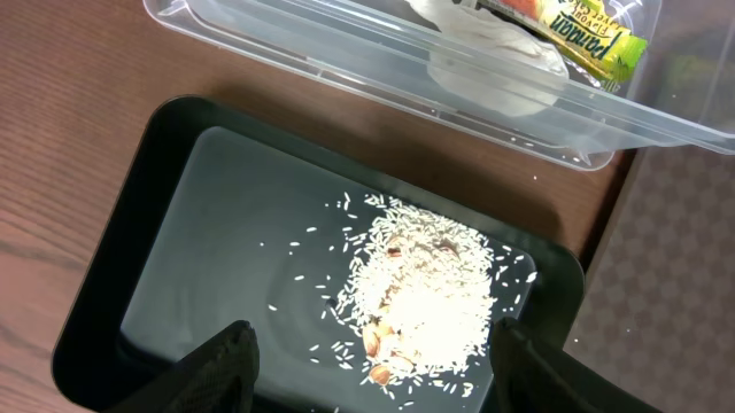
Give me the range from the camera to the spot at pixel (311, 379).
0.250 meters.

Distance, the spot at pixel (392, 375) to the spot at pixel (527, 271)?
0.117 meters.

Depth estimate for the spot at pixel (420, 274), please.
0.248 meters.

